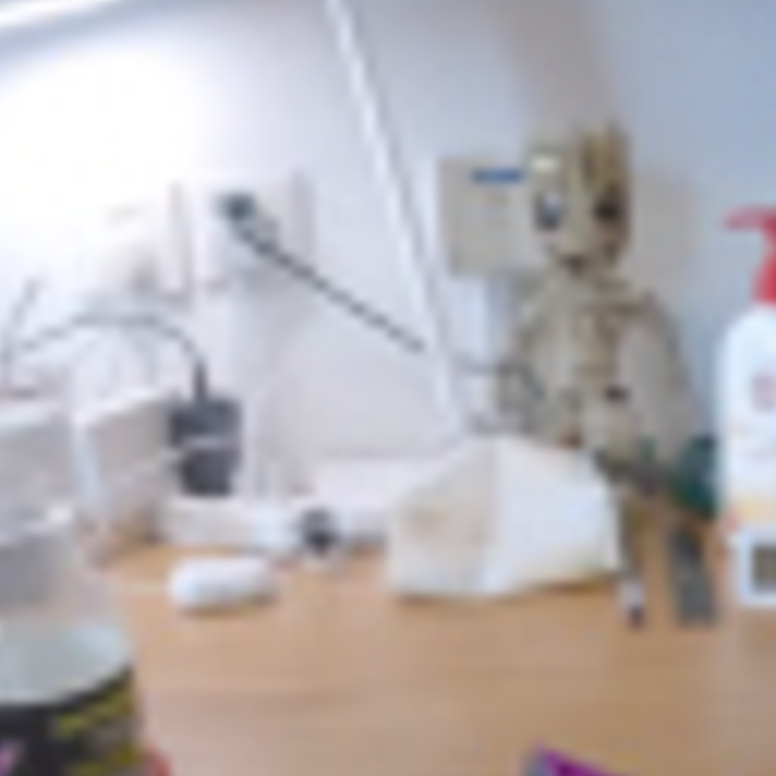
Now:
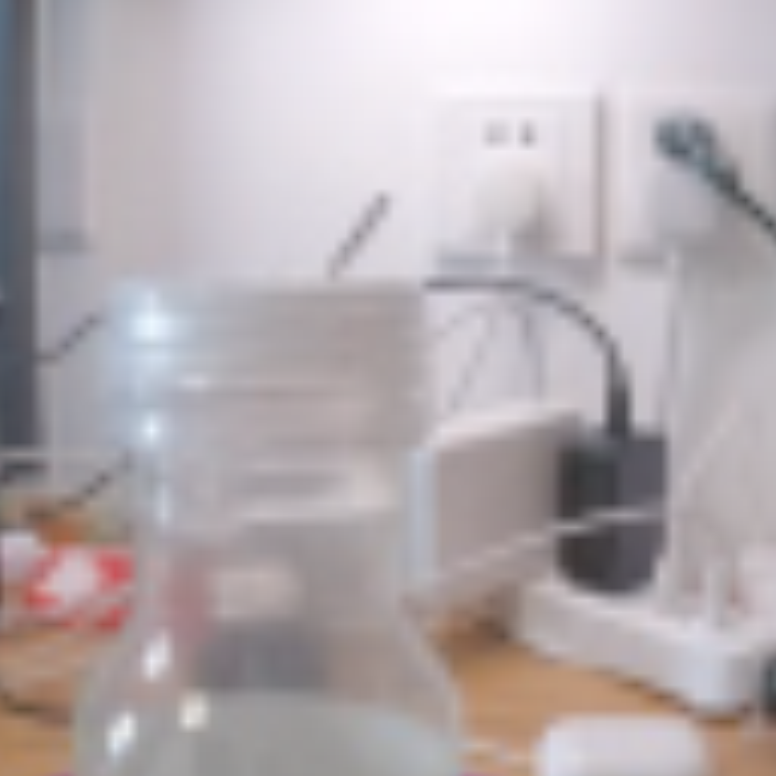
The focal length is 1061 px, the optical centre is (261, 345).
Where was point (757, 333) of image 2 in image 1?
[299, 323]
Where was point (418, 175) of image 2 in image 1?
[62, 251]
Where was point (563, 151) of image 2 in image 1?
[158, 223]
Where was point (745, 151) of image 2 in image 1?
[278, 209]
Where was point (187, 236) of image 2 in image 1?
out of view
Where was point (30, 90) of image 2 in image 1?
out of view
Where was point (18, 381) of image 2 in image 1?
out of view
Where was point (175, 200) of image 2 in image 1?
out of view
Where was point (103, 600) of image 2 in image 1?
out of view
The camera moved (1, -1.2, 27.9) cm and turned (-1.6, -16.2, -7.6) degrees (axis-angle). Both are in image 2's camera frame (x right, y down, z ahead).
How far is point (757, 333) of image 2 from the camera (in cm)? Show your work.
In image 1: (299, 323)
Lens distortion: too large to triangulate
Estimated depth ≈ 48.0 cm
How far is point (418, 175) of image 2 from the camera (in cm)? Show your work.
In image 1: (62, 251)
Lens distortion: small
Without the rotation = (62, 251) rotated by (1.6, 16.2, 7.6) degrees = (380, 217)
Disparity in y = 217 - 175 = 42 px
Pixels from centre = 217 - 345 = -128 px
Depth = (focal length × move down - pixels from centre × move ahead) / disparity = (1061 × (-1.2) - (-128) × 27.9) / 42 = (-1273.2 - (-3571.2)) / 42 = 2298 / 42 = 54.7 cm
